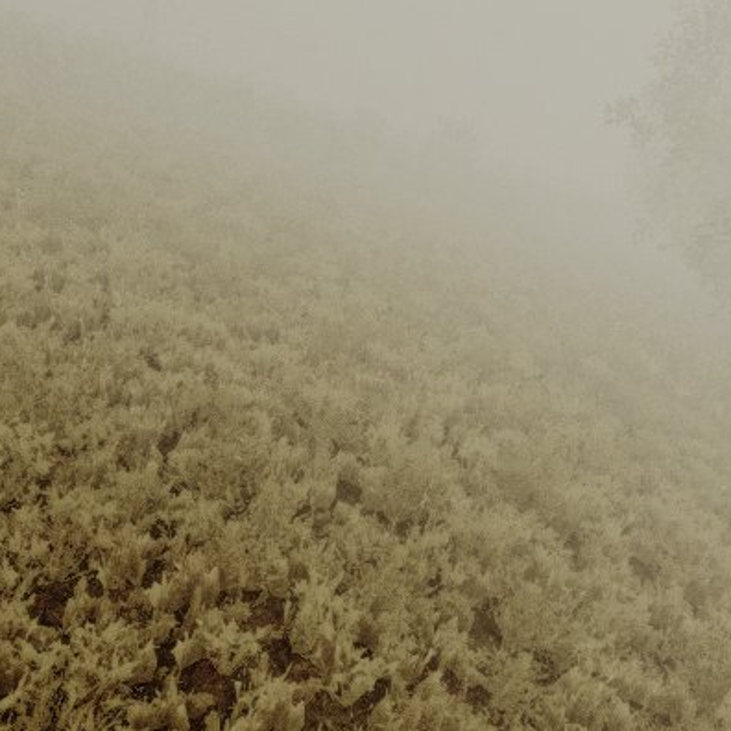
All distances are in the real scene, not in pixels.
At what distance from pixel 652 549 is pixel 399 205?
14489mm

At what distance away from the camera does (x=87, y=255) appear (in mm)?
8754

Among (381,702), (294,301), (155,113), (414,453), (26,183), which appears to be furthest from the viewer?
(155,113)

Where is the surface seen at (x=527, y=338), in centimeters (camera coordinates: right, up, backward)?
(320, 59, -1166)

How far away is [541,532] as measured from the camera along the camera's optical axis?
640 centimetres

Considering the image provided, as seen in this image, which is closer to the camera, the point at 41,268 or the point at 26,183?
the point at 41,268

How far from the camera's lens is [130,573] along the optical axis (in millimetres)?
4569

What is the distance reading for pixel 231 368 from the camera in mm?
6787

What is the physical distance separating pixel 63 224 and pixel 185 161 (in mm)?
7034

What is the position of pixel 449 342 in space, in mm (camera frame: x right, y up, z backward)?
(1563, 486, -10963)

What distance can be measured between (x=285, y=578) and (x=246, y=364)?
3.19m

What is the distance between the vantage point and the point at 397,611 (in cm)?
459

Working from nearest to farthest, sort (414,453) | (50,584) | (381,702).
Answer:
(381,702) < (50,584) < (414,453)

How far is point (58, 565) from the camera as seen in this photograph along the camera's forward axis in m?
4.31

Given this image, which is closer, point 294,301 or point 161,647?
point 161,647

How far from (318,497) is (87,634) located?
2.61 m

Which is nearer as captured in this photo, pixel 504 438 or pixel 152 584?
pixel 152 584

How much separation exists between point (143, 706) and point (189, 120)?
21099mm

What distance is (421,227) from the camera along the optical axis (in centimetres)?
1669

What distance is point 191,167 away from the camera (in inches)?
609

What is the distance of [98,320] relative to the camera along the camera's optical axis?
7.25 m

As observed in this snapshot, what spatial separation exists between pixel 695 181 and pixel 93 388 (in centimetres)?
2328

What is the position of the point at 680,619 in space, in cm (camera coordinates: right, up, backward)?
(298, -235, -590)
